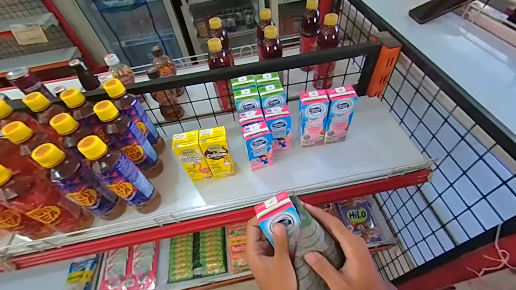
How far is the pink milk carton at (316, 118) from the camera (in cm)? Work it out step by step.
Endpoints: (314, 90), (316, 145)
Real size ≈ 11.8 cm
Size in pixels = √((316 - 314)² + (145 - 90)²) = 55 px
Focal length ≈ 240 px
Depth = focal length × real size / size in pixels = 240 × 11.8 / 55 = 51.5 cm
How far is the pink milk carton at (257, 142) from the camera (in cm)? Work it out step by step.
Endpoints: (253, 123), (266, 166)
Real size ≈ 9.4 cm
Size in pixels = √((266 - 253)² + (166 - 123)²) = 45 px
Depth = focal length × real size / size in pixels = 240 × 9.4 / 45 = 50.1 cm
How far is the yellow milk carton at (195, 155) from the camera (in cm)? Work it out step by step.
Endpoints: (182, 132), (198, 180)
Real size ≈ 10.4 cm
Size in pixels = √((198 - 182)² + (180 - 132)²) = 51 px
Depth = focal length × real size / size in pixels = 240 × 10.4 / 51 = 48.9 cm
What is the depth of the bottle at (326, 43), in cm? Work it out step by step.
Endpoints: (331, 12), (319, 89)
Real size ≈ 19.5 cm
Size in pixels = √((331 - 319)² + (89 - 12)²) = 78 px
Depth = focal length × real size / size in pixels = 240 × 19.5 / 78 = 60.0 cm
